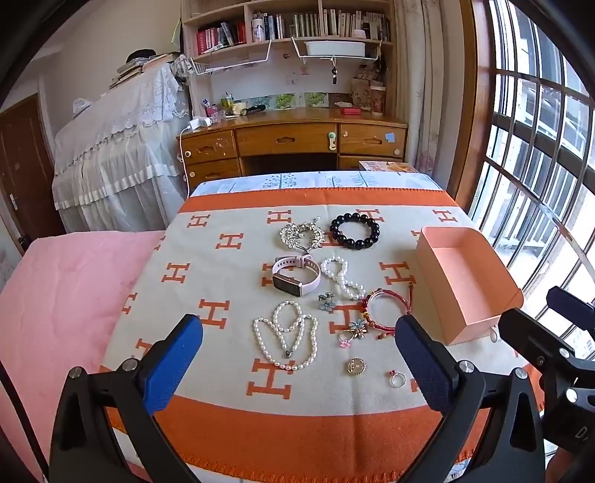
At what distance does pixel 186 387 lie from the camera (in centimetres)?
20.4

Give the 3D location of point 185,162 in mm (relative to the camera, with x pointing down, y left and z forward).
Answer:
(-493, 607, 1082)

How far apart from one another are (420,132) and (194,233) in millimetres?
1068

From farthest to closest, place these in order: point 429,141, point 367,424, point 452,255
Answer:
1. point 429,141
2. point 452,255
3. point 367,424

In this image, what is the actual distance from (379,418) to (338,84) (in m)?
1.626

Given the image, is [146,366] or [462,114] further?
[462,114]

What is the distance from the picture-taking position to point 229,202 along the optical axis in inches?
19.52

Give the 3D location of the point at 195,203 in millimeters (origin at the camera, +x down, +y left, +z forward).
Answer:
(-118, 245, 510)

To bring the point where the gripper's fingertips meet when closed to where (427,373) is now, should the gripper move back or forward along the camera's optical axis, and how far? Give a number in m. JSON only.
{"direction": "back", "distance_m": 0.059}

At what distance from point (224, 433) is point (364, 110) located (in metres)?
1.475

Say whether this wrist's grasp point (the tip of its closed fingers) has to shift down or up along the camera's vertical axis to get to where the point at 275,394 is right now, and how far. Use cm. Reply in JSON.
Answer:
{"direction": "down", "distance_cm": 11.1}

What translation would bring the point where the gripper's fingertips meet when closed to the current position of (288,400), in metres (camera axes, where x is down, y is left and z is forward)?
(0.115, 0.008, 0.065)

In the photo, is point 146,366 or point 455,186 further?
point 455,186

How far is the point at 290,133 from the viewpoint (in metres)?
0.981

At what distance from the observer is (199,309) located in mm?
286

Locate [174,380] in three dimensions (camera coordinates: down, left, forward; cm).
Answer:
(5.3, 5.0, 7.4)

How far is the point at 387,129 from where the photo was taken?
90.5cm

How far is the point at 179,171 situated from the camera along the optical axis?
1175mm

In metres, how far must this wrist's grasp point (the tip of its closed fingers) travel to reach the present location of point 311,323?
0.143

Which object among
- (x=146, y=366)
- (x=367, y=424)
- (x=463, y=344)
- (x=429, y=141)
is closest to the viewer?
(x=146, y=366)

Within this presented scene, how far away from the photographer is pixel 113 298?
464 millimetres

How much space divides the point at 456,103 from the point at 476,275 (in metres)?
0.830

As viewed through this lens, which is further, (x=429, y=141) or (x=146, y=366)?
(x=429, y=141)

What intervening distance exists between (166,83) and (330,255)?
136.3 centimetres

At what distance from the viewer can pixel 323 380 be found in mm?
209

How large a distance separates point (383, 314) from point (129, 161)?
142.1 centimetres

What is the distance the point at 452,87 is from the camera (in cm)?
60.4
